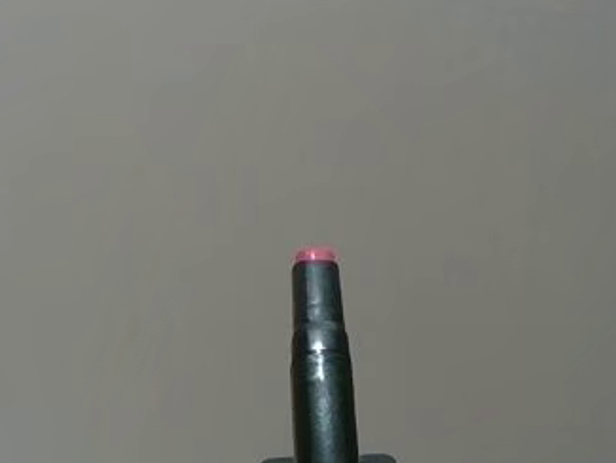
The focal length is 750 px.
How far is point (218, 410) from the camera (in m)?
0.323
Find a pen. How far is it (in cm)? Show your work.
Location: (325, 388)
Endpoints: (294, 441), (357, 438)
Apparent span = √((357 - 294)² + (441 - 438)²) = 63 px
Actual span ≈ 1.3 cm
Depth = focal length · actual span / apparent span = 750 · 1.3 / 63 = 15.5 cm
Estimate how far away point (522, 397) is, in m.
0.280
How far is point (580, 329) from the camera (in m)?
0.272
